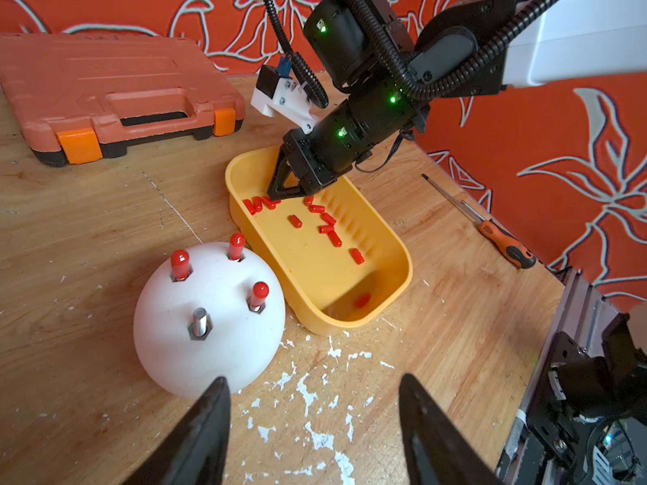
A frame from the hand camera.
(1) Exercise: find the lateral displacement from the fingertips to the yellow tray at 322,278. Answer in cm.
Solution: 1.3 cm to the right
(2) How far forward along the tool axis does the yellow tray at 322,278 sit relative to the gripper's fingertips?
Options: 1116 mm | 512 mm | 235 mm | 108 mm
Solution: 235 mm
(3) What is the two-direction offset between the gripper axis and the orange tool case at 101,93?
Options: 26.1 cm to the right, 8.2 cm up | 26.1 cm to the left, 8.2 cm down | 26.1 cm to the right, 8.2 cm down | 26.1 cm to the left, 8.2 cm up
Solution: 26.1 cm to the left, 8.2 cm up
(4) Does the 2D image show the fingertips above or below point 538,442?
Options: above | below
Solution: above
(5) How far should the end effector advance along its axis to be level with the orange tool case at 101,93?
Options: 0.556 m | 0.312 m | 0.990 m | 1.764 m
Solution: 0.312 m
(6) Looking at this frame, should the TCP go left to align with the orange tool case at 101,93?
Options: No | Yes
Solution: Yes
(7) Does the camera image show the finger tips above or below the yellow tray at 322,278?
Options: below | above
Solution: below
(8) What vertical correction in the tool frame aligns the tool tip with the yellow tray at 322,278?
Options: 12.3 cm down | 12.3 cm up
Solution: 12.3 cm down
